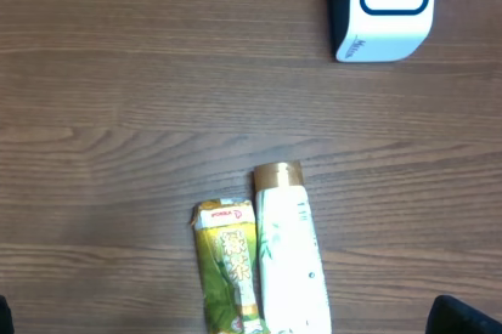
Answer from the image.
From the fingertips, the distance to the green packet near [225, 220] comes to twenty-eight centimetres.
